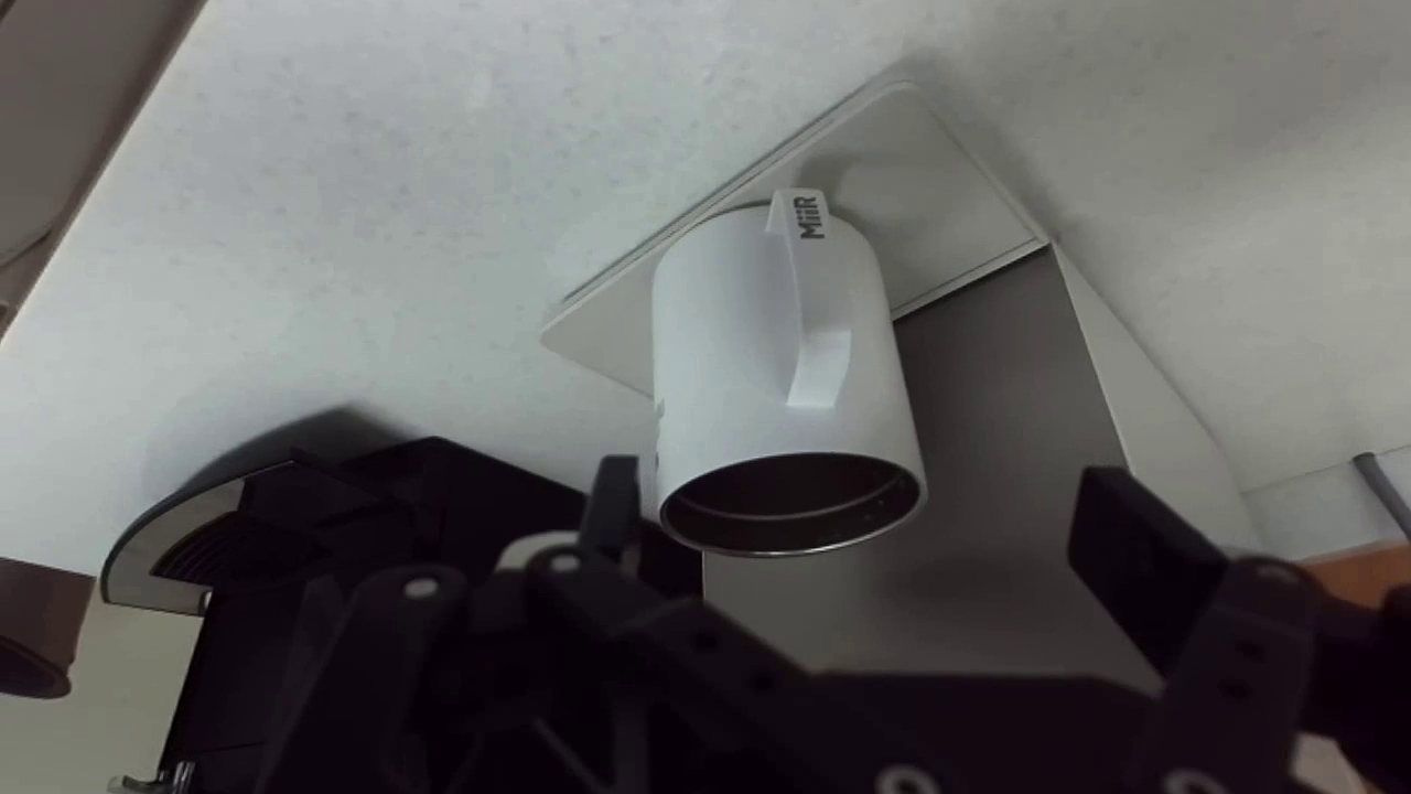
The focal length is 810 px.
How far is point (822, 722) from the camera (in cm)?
7.7
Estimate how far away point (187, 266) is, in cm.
32.4
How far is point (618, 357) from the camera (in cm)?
34.4
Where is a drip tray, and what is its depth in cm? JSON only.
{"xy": [936, 189], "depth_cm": 27.4}
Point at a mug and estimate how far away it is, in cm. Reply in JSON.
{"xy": [762, 319], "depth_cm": 23.8}
